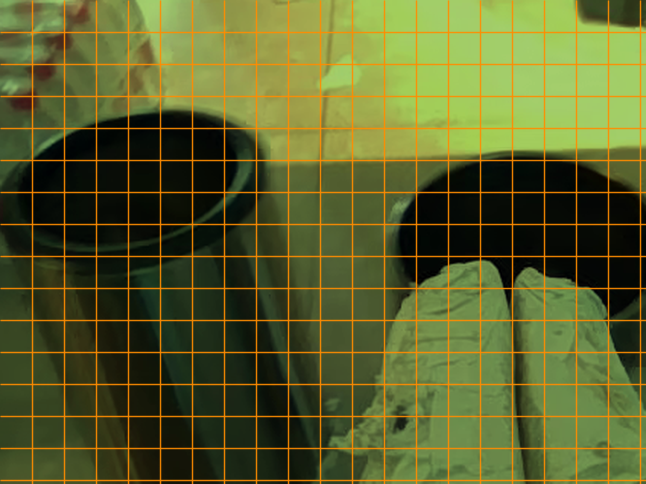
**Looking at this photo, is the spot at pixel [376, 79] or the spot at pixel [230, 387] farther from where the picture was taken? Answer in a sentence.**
Given the spot at pixel [376, 79] and the spot at pixel [230, 387], the farther one from the lens is the spot at pixel [376, 79].

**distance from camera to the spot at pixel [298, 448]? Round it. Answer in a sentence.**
The range from the camera to the spot at pixel [298, 448] is 89 centimetres.

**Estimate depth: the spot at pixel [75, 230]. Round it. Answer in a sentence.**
Measured from the camera, the spot at pixel [75, 230] is 84 centimetres away.

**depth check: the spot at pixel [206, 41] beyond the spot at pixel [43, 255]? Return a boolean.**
true

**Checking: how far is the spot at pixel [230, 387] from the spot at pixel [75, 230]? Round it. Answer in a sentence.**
The direct distance between the spot at pixel [230, 387] and the spot at pixel [75, 230] works out to 18 centimetres.

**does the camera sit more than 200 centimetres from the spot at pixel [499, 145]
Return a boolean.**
false

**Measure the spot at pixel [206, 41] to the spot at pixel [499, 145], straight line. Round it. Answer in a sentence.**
The segment joining the spot at pixel [206, 41] and the spot at pixel [499, 145] has a length of 55 centimetres.

